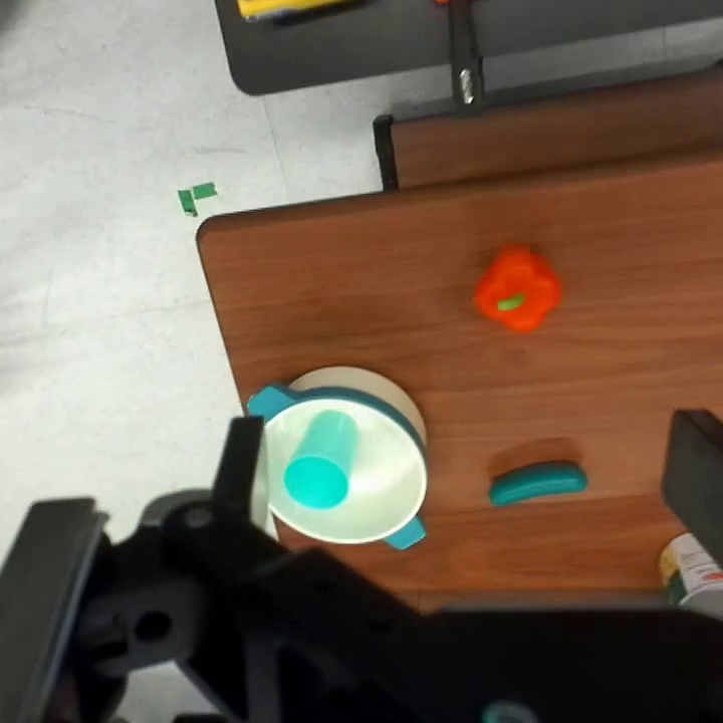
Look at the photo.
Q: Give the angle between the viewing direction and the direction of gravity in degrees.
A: Roughly 30 deg
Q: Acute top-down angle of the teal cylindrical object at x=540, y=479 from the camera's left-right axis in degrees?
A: Roughly 25 deg
